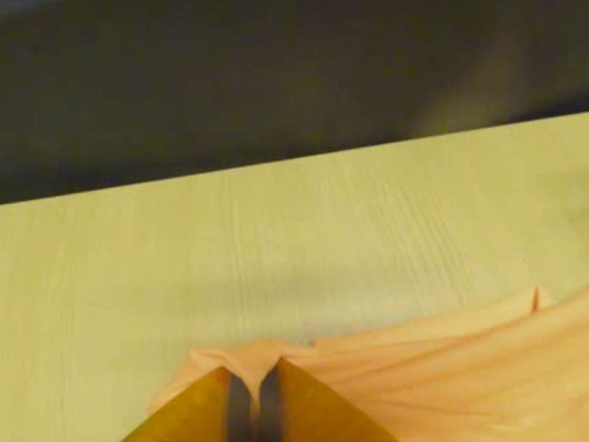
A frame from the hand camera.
the surface at column 248, row 153 camera depth - 37.0 centimetres
3D distance between the table near column 34, row 314 and the orange shirt near column 537, row 382 - 33.0 centimetres
which nearer the orange shirt near column 537, row 382 vs the table near column 34, row 314 - The orange shirt
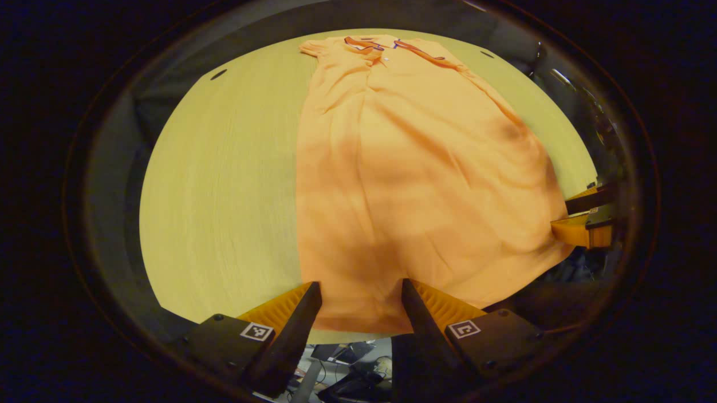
the orange polo shirt near column 418, row 184 camera depth - 15.0 centimetres
3D distance between the light wooden table near column 223, row 184 and the surface at column 313, row 268 - 13.5 centimetres
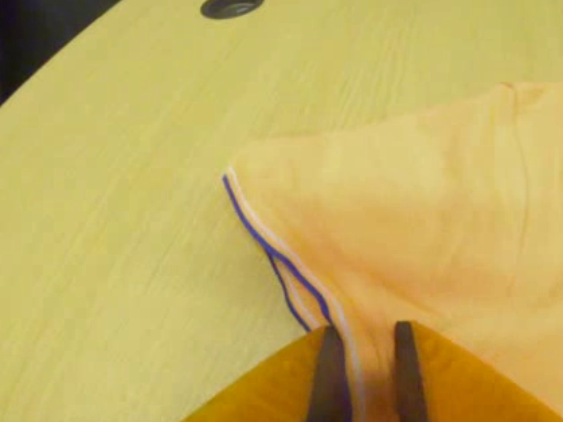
the striped sleeve cuff near column 292, row 272 camera depth - 16.8 centimetres
3D distance between the striped sleeve cuff near column 292, row 272 and the surface at column 327, row 309 - 2.3 centimetres
